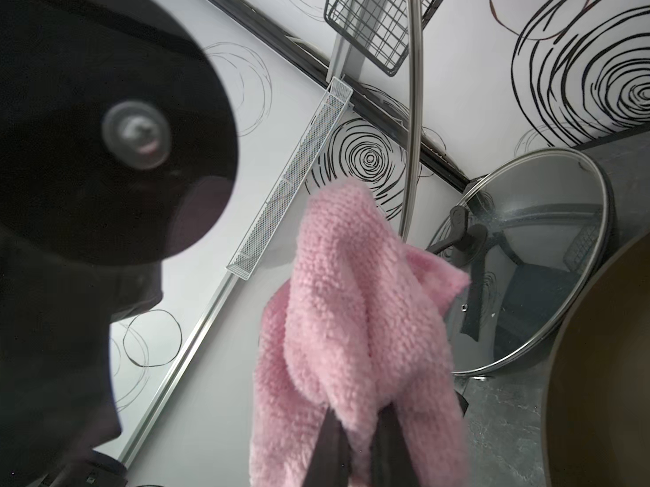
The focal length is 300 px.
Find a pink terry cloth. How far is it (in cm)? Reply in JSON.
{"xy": [355, 351], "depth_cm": 7.9}
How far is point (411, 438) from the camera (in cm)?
8.2
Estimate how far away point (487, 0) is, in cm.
40.5
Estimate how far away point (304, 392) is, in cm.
8.8
